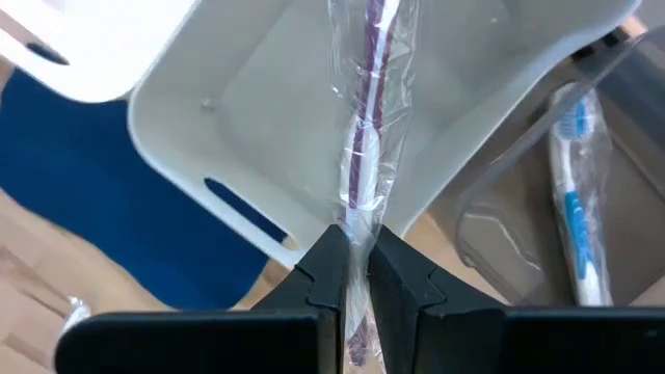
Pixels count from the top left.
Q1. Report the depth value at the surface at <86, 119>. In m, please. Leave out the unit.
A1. 0.215

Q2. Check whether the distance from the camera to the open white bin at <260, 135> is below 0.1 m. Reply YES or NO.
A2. NO

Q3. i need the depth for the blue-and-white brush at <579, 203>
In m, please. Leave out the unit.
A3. 0.204

